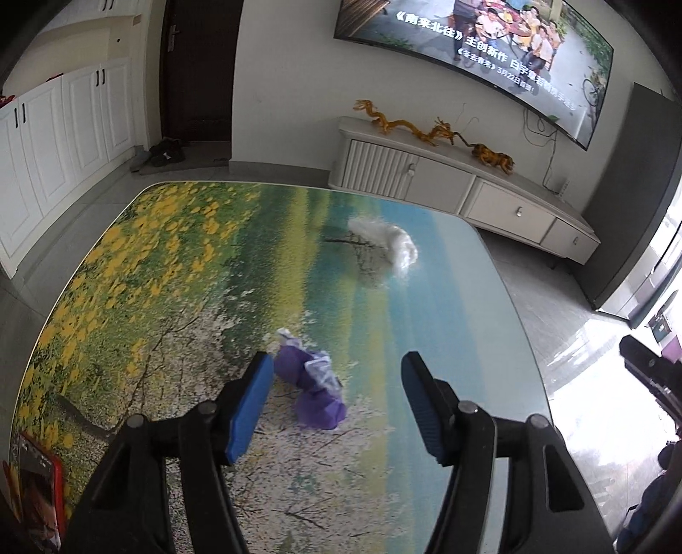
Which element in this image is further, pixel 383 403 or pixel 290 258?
pixel 290 258

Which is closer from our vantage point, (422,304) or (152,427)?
(152,427)

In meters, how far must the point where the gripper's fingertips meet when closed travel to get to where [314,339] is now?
0.092

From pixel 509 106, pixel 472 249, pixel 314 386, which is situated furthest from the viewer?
pixel 509 106

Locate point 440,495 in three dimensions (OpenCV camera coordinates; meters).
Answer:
(0.078, 0.158, 0.140)

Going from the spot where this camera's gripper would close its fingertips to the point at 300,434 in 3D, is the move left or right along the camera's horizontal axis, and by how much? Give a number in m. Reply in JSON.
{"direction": "left", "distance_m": 0.026}

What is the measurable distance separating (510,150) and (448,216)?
4.041ft

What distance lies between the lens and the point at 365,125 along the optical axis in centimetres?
100.0

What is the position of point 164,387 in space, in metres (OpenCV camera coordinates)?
(-0.137, 0.079, 0.163)

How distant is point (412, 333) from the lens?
23.9 centimetres

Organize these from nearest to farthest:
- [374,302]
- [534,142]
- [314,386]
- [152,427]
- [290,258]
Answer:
[152,427]
[314,386]
[374,302]
[290,258]
[534,142]

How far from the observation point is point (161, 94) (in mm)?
1336

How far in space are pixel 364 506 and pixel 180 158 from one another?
1997 millimetres

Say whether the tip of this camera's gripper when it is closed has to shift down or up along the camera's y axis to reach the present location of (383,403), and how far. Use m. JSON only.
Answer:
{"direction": "down", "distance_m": 0.057}

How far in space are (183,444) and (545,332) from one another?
134.8 centimetres

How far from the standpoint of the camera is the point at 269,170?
133.1 cm

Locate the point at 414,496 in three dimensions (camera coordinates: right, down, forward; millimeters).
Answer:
(56, 153, 139)

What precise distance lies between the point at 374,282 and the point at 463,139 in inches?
46.09

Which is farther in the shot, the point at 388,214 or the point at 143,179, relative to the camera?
the point at 143,179

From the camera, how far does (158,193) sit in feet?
1.109

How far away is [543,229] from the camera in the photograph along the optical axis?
3.669ft

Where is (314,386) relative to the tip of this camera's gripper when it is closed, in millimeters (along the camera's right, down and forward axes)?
(-15, 30, 32)

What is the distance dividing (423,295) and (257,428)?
0.209 metres

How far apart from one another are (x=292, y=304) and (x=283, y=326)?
25 mm

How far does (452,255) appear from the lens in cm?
33.4

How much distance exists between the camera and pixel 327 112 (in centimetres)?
107.8

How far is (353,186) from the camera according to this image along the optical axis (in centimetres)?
108.8
